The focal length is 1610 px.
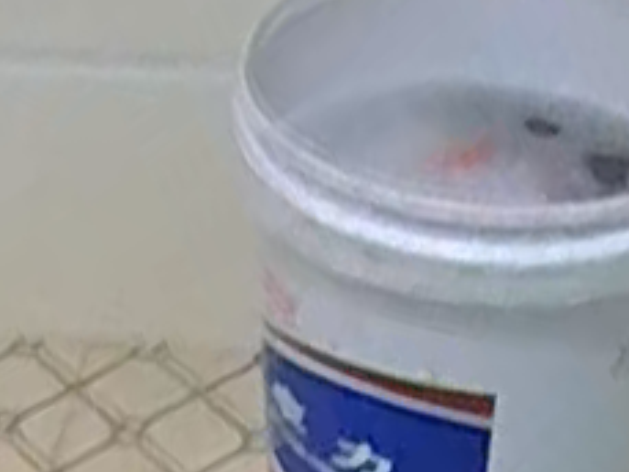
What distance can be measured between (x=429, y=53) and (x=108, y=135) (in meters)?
0.385

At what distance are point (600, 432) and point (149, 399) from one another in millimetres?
414

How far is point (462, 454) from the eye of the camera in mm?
956

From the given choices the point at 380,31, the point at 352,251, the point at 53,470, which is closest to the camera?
the point at 352,251

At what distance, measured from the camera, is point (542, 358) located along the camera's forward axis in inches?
35.68

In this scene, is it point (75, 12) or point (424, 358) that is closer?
point (424, 358)

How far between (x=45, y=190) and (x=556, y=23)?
1.808 feet

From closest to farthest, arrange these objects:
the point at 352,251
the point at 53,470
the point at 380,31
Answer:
1. the point at 352,251
2. the point at 380,31
3. the point at 53,470

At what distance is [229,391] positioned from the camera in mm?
1241

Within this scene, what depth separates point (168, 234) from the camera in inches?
61.96

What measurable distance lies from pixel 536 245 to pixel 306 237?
0.406 feet

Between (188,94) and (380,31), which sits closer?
(380,31)

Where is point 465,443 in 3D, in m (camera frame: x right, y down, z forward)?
(0.088, 0.122, 0.948)

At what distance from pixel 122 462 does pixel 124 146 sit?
0.311 meters

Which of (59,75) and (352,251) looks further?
(59,75)

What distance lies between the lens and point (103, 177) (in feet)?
4.720

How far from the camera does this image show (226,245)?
5.272 feet

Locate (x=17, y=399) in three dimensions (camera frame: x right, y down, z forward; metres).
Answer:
(-0.229, 0.126, 1.243)

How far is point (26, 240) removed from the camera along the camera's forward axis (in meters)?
1.537

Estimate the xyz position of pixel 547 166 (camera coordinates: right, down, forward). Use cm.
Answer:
(15.2, -4.6, 105.1)

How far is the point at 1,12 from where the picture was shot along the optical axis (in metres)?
1.084

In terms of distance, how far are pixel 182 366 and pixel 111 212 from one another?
26.7 cm

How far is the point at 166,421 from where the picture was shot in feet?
4.047
